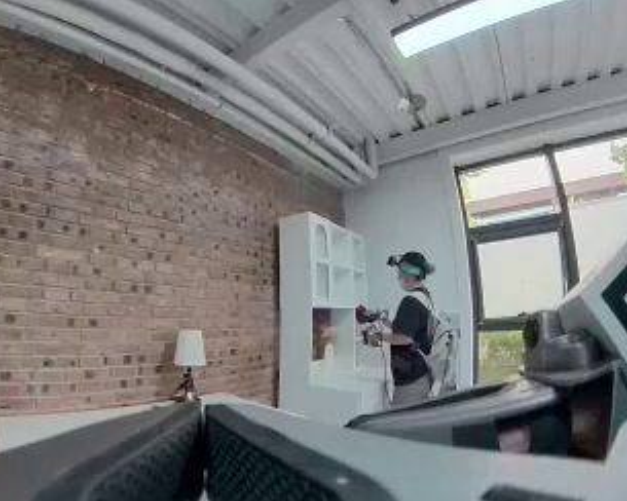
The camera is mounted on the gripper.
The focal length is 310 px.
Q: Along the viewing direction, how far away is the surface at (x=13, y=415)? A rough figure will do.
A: The depth of the surface at (x=13, y=415) is 72 cm.
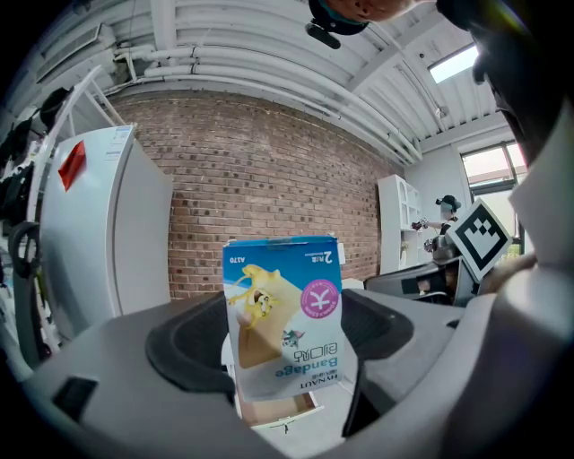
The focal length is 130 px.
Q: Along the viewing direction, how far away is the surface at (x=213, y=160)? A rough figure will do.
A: The depth of the surface at (x=213, y=160) is 87 cm.
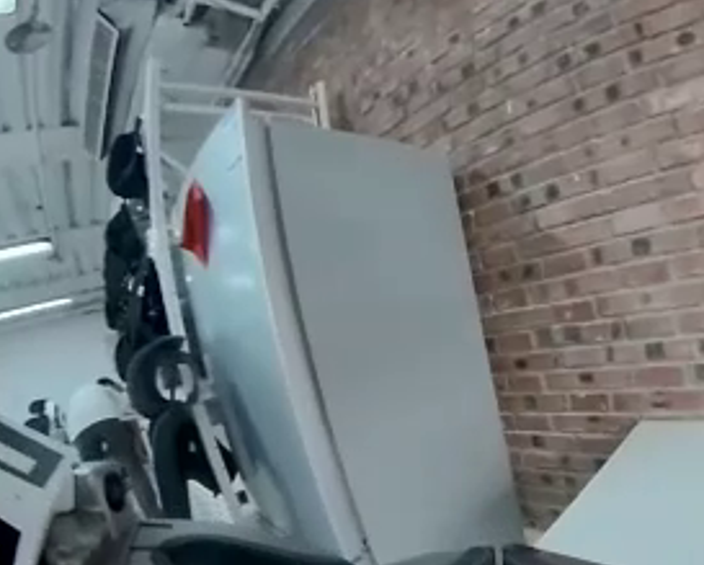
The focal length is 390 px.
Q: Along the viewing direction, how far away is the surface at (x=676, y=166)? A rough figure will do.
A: The depth of the surface at (x=676, y=166) is 58 cm.
